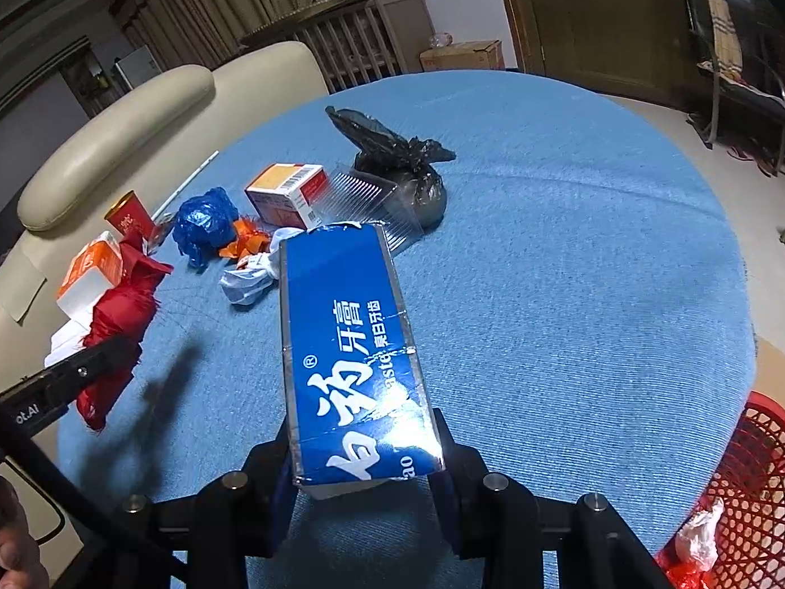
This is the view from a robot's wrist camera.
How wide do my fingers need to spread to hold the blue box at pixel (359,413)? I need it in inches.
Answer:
Around 1.5in
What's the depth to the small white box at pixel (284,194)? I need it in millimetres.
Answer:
Around 282mm
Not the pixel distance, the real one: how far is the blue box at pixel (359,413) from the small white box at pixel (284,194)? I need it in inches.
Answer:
Around 9.5in
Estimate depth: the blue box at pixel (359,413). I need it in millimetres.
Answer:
Around 93mm
